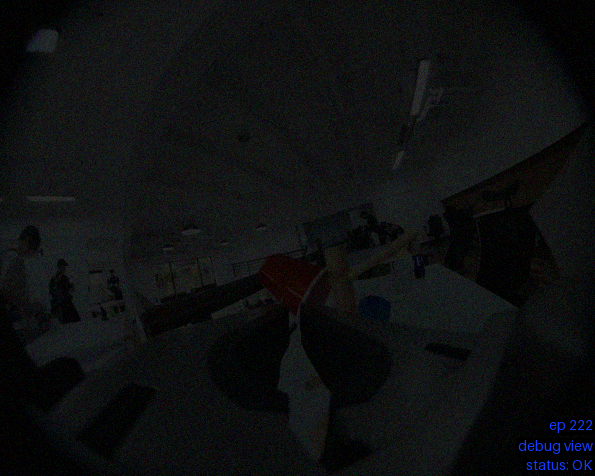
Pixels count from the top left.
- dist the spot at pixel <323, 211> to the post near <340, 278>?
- approximately 5.87 m
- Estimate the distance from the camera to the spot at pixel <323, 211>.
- approximately 5.81 m
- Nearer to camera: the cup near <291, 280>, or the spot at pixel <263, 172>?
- the cup near <291, 280>
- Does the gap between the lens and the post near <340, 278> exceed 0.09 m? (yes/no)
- yes
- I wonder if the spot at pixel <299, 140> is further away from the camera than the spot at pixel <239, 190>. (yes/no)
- no
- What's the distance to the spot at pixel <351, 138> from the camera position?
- approximately 3.20 m
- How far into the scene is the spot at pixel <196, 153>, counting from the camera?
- approximately 2.64 m
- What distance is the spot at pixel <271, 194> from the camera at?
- approximately 5.93 m
